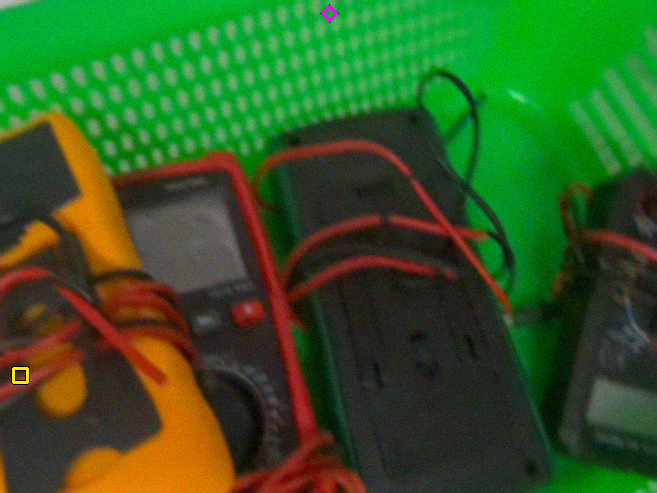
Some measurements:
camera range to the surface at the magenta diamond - 10.9 inches
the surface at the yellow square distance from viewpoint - 7.0 inches
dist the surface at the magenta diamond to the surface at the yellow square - 7.0 inches
